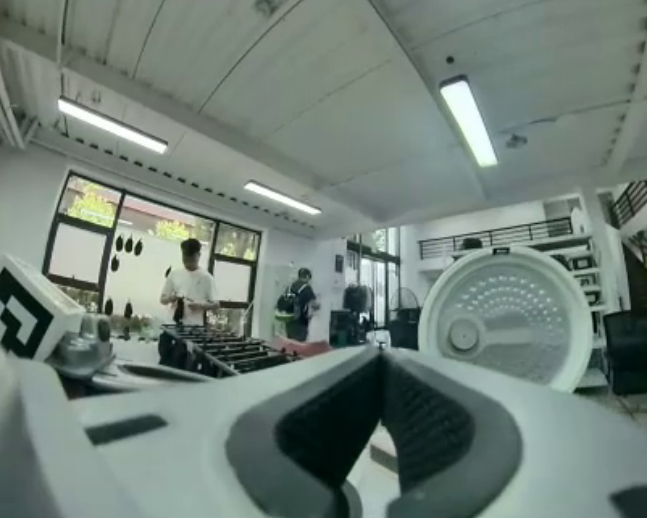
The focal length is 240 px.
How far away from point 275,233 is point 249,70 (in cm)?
347.7

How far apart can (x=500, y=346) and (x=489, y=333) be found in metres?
0.026

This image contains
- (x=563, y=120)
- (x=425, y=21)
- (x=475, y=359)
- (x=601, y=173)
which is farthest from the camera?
(x=601, y=173)

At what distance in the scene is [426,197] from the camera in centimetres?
349.9

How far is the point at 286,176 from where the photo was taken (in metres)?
2.975

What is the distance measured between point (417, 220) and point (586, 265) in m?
2.663

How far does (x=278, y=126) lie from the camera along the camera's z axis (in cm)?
231.8

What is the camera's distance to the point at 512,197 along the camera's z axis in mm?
2764

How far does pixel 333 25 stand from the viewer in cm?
119.4

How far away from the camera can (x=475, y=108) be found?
1299mm

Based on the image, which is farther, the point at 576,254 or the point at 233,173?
the point at 233,173

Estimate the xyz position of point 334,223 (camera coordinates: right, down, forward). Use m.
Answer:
(0.224, -0.749, 5.160)

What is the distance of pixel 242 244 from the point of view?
15.598 ft

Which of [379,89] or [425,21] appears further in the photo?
[379,89]

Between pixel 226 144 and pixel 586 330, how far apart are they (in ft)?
9.540

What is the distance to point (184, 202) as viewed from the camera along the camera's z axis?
3.941 m

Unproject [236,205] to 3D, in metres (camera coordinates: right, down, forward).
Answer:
(-1.592, -0.929, 4.398)

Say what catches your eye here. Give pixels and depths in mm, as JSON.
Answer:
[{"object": "lid", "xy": [504, 312], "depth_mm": 297}]
